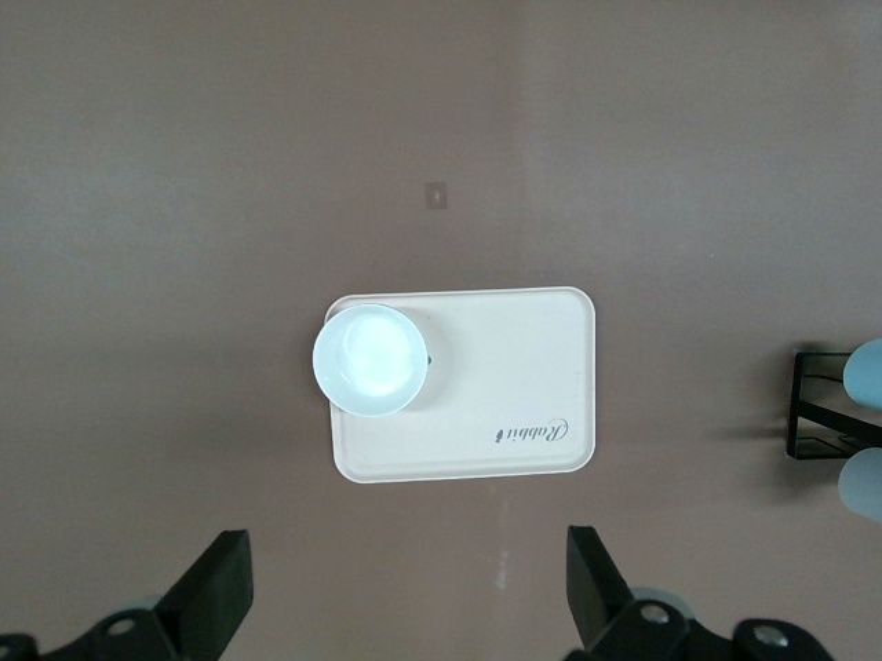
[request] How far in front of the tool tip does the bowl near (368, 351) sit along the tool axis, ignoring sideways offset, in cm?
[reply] 42.9cm
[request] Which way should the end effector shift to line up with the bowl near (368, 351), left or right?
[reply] Left
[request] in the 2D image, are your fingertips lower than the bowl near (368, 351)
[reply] Yes
